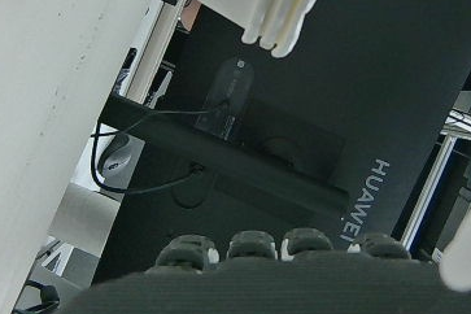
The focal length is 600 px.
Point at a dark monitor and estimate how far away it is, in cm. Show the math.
Pixel: (350, 109)
Edge pixels: (171, 84), (407, 196)
Span in the image = √((407 - 171)² + (196 - 84)²) = 261 px
Actual span ≈ 31.2 cm
Depth = focal length × actual span / span in the image = 600 × 31.2 / 261 = 71.7 cm
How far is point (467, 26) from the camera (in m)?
0.684
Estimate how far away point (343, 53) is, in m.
0.699
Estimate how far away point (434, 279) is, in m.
0.102
